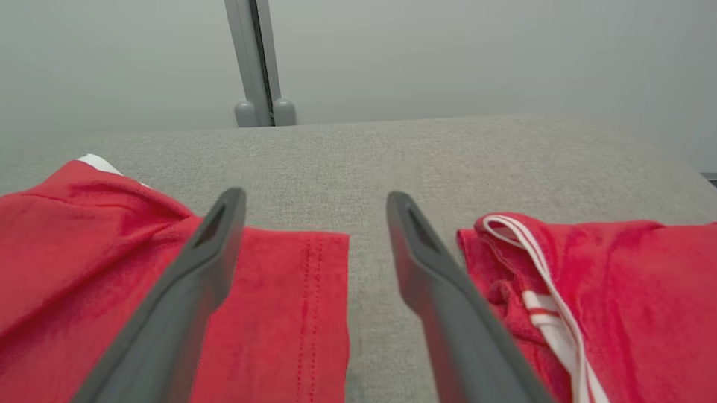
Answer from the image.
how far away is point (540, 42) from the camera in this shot roughly 574 mm
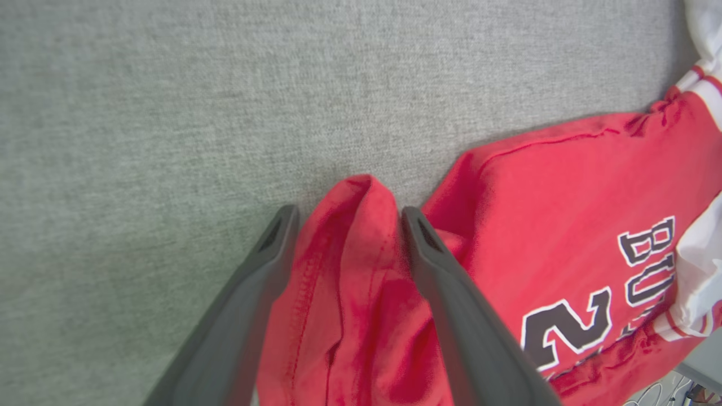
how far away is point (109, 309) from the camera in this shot roughly 90 mm
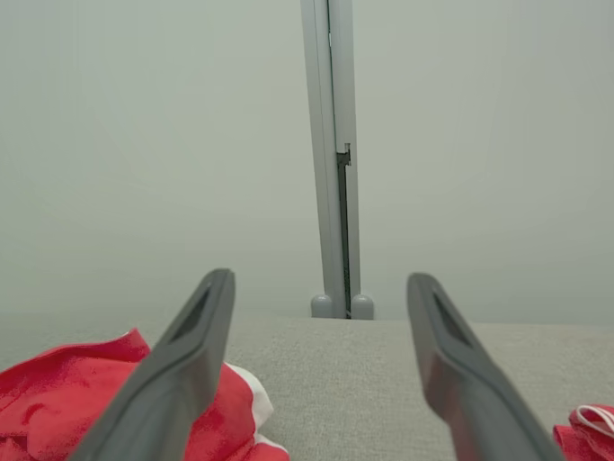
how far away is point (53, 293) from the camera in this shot roughly 894 mm
